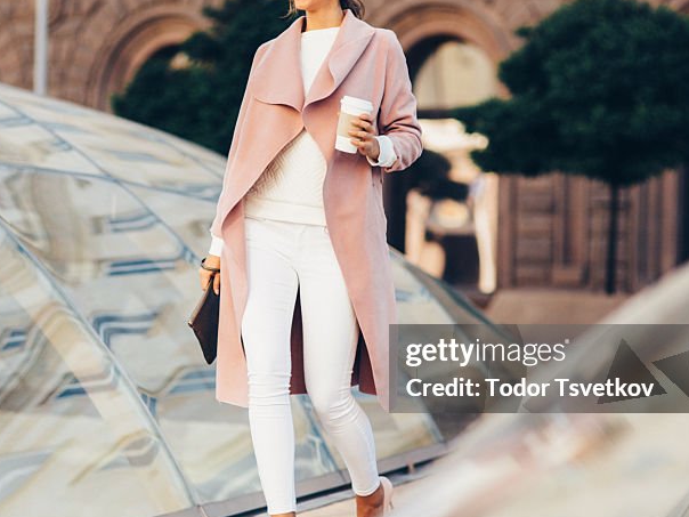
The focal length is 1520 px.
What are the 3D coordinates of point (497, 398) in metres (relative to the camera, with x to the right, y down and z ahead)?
(0.86, 0.79, 8.60)

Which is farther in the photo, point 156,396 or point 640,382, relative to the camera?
point 156,396

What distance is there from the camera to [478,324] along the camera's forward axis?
954 centimetres

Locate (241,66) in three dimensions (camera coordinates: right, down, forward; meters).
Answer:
(-1.36, -2.53, 20.01)

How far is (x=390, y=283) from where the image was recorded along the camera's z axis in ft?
14.6

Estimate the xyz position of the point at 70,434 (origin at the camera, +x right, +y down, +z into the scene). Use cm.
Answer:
(-101, 65, 555)

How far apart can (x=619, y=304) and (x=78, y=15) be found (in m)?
10.9

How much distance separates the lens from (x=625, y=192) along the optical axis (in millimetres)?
21994

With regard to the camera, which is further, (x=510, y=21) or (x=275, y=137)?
(x=510, y=21)

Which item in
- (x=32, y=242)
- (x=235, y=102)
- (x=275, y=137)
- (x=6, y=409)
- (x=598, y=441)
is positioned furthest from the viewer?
(x=235, y=102)

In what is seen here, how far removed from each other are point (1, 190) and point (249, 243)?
2.66 m

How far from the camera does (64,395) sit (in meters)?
5.72

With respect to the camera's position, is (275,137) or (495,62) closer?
(275,137)

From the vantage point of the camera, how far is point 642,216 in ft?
72.7

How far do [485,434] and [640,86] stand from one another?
17.1 m

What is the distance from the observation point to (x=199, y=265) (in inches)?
289

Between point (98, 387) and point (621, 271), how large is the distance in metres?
17.1

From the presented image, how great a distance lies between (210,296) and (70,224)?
2504 millimetres

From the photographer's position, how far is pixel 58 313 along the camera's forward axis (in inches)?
241

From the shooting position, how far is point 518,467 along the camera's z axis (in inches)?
48.4

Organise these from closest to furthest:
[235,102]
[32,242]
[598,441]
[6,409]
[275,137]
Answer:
[598,441] < [275,137] < [6,409] < [32,242] < [235,102]

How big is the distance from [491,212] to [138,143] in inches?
599

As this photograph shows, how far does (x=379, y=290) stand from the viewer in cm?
429
